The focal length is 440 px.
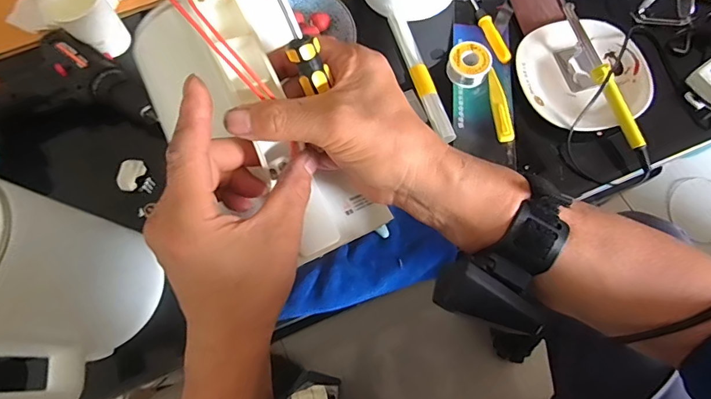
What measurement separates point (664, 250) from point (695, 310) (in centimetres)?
4.0

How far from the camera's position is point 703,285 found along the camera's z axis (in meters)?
0.26

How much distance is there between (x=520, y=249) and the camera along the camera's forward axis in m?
0.27

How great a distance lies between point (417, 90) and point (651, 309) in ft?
1.21

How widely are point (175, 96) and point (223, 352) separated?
224mm

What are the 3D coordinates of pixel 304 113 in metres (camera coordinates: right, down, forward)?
(-0.028, -0.048, 0.244)

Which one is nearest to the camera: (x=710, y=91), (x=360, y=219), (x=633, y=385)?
(x=360, y=219)

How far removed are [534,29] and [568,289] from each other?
0.42 m

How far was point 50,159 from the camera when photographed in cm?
64.3

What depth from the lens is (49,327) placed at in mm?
393

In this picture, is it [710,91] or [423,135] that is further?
[710,91]

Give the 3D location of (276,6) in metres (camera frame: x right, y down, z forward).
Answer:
(-0.071, -0.176, 0.395)

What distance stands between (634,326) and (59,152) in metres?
0.73

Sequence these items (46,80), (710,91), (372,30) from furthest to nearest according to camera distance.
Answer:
(372,30) > (46,80) > (710,91)

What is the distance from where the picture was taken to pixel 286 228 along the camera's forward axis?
0.865 ft

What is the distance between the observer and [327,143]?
9.67 inches

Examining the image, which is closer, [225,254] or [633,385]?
[225,254]

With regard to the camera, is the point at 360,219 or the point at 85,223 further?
the point at 85,223

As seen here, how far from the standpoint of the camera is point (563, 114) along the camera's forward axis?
1.700ft

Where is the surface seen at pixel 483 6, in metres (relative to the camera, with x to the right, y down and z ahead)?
(0.177, -0.268, 0.584)

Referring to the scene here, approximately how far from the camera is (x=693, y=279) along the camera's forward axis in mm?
263

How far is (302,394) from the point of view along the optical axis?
0.27 metres

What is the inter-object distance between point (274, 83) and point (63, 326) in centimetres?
30.8
